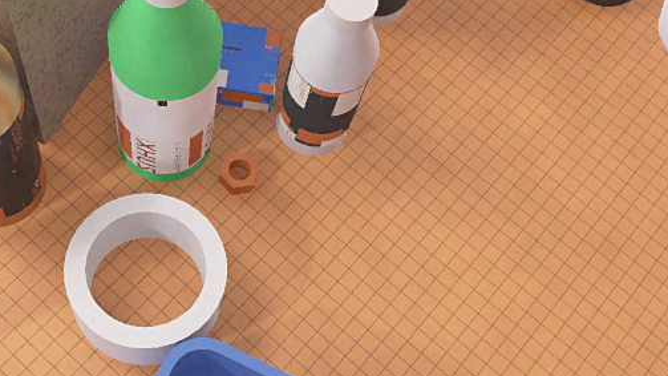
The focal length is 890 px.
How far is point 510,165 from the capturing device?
683mm

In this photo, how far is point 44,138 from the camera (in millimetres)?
615

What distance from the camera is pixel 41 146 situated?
622 mm

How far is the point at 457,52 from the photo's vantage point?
715 millimetres

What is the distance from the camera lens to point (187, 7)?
0.480 meters
